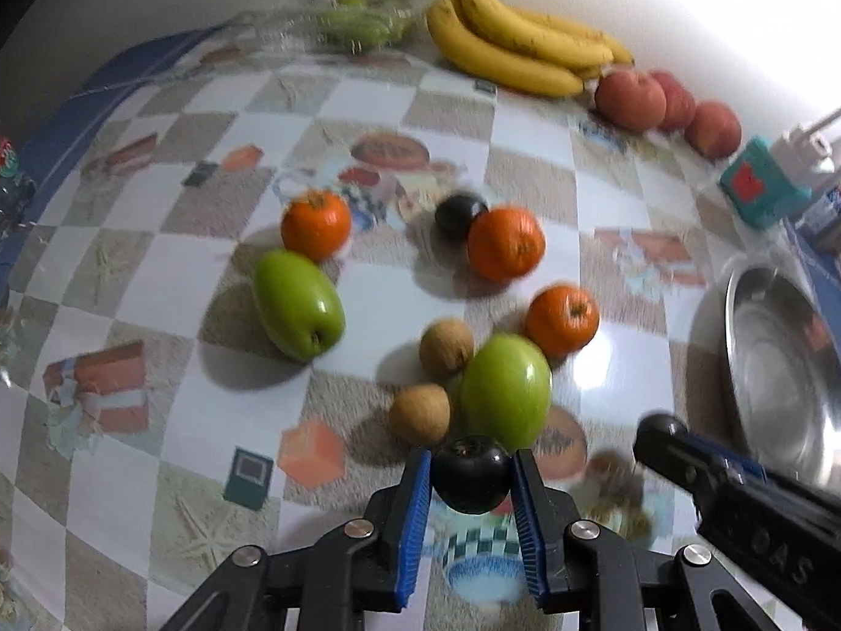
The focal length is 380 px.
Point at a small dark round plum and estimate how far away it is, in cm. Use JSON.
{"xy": [472, 468], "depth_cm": 11.5}
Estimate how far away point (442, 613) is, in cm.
13.5
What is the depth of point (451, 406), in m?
0.16
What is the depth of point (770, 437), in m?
0.21
